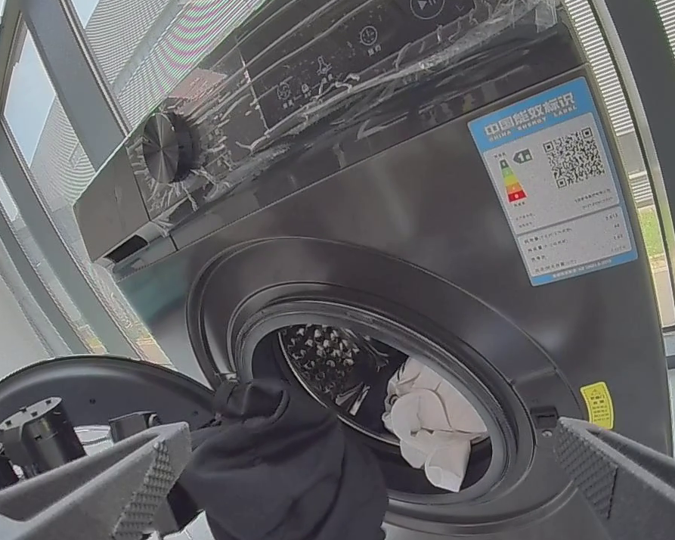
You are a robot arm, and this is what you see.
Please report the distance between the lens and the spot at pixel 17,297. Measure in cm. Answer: ~320.9 cm
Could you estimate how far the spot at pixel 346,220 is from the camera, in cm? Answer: ~26.8 cm
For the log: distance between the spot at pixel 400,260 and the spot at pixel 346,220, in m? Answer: ~0.046 m
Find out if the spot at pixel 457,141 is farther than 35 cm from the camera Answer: no
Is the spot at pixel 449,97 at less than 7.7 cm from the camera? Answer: no
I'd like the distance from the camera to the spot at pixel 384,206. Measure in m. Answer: ~0.248 m
